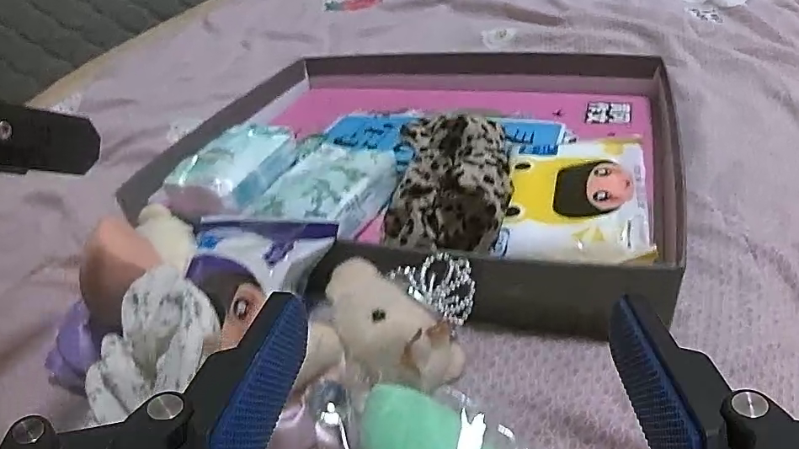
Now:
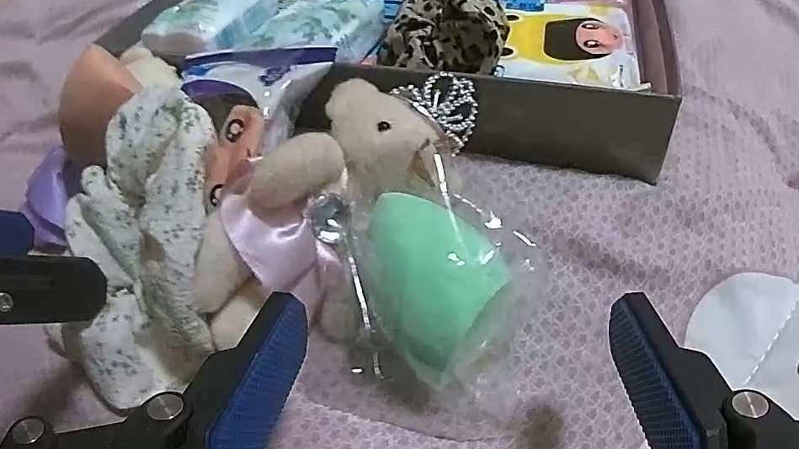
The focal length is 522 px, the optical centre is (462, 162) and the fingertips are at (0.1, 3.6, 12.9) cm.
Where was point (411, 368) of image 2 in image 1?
out of view
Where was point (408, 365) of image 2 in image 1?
out of view
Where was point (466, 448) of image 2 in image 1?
out of view
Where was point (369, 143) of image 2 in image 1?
[363, 335]
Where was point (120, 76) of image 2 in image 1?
[134, 248]
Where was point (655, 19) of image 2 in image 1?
[670, 160]
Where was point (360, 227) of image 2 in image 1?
[357, 410]
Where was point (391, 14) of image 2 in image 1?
[401, 171]
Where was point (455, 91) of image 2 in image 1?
[452, 273]
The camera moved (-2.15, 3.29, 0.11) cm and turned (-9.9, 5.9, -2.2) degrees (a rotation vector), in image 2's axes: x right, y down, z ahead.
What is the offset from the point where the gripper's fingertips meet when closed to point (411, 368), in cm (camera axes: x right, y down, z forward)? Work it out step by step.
In image 1: out of view, so can't triangulate
Depth by eye ≈ 13.6 cm
Right of the camera ≈ -1.4 cm
Down from the camera ≈ 5.7 cm
Offset = (right, down, depth) - fingertips = (-1.4, 5.7, 13.6) - (0.1, 3.6, 12.9) = (-1.5, 2.1, 0.7) cm
Between the fingers? no
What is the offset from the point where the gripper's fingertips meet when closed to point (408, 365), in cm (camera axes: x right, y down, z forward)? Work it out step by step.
In image 1: out of view, so can't triangulate
Depth by eye ≈ 13.6 cm
Right of the camera ≈ -1.5 cm
Down from the camera ≈ 5.6 cm
Offset = (right, down, depth) - fingertips = (-1.5, 5.6, 13.6) - (0.1, 3.6, 12.9) = (-1.6, 2.0, 0.7) cm
Between the fingers? no
